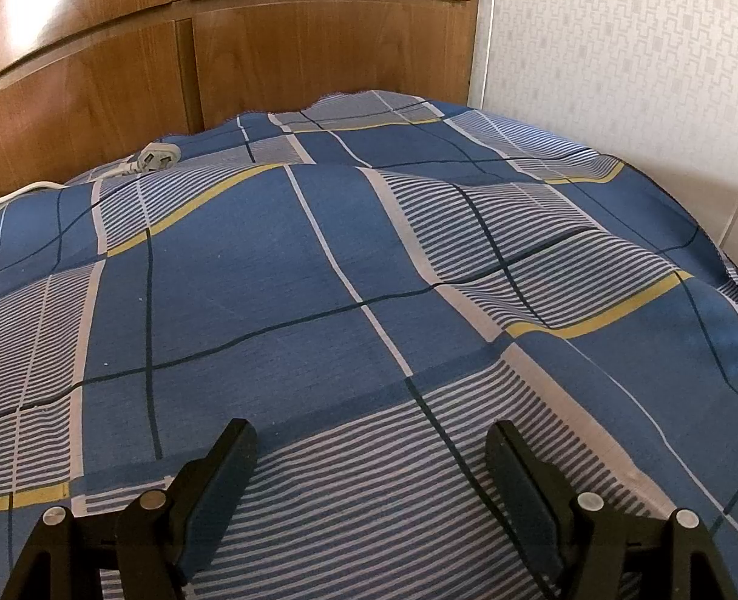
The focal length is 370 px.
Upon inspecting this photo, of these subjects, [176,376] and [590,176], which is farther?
[590,176]

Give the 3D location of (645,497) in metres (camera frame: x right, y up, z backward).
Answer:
(0.072, -0.050, -0.066)

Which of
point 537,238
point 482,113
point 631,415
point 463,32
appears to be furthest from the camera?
point 463,32

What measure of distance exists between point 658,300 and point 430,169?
7.44 inches

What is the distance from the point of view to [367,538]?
0.087 metres

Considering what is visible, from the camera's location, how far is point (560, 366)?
0.116 metres

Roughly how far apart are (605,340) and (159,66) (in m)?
0.453

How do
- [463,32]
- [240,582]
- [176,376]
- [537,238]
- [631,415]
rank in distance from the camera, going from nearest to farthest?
[240,582] < [631,415] < [176,376] < [537,238] < [463,32]

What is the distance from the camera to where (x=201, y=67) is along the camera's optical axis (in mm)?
320

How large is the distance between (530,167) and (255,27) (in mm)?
323

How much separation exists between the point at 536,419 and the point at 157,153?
314 mm

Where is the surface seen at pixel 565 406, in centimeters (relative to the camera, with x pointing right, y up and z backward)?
(6.0, -3.2, -10.0)

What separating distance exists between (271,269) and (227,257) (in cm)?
2.7

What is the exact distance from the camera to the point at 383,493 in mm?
98

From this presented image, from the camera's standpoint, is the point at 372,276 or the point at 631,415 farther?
the point at 372,276

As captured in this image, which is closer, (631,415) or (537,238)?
(631,415)

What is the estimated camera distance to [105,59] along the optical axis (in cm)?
25.8

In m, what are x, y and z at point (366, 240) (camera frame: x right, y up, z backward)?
(-0.001, 0.029, -0.184)

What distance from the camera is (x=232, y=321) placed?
0.150m

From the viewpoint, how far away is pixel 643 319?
0.486 ft

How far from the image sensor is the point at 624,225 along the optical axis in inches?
9.26

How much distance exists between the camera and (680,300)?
145 mm

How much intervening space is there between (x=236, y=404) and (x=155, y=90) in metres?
0.377
